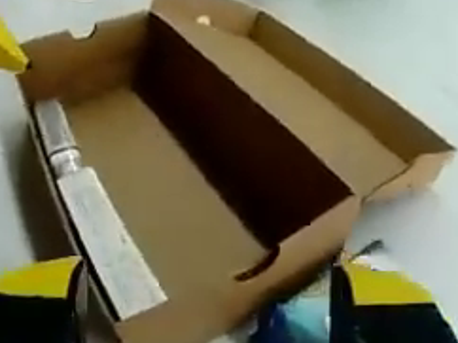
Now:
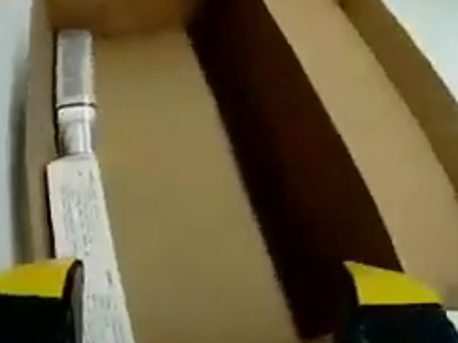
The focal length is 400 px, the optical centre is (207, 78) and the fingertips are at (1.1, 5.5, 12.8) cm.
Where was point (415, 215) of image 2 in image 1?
[349, 157]
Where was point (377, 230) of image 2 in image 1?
[321, 170]
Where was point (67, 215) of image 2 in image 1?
[81, 208]
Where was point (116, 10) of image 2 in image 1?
[76, 78]
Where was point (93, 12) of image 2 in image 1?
[57, 83]
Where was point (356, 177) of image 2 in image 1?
[296, 141]
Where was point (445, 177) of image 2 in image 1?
[363, 127]
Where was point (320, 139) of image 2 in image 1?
[260, 125]
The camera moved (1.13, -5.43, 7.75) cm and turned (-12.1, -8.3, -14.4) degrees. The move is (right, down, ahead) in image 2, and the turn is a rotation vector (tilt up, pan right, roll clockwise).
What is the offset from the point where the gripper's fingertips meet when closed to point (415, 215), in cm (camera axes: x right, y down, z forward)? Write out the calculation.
Same point in image 1: (349, 157)
Lens distortion: too large to triangulate
Estimated depth ≈ 19.7 cm
Right of the camera ≈ 11.9 cm
Down from the camera ≈ 7.8 cm
From the fingertips = (right, down, depth) - fingertips = (11.9, 7.8, 19.7) - (1.1, 5.5, 12.8) = (10.8, 2.3, 6.9) cm
Between the fingers? no
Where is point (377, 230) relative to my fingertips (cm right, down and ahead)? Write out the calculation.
Same point in image 1: (321, 170)
Lens distortion: too large to triangulate
Estimated depth ≈ 17.5 cm
Right of the camera ≈ 8.4 cm
Down from the camera ≈ 7.5 cm
From the fingertips = (right, down, depth) - fingertips = (8.4, 7.5, 17.5) - (1.1, 5.5, 12.8) = (7.3, 2.0, 4.7) cm
Between the fingers? no
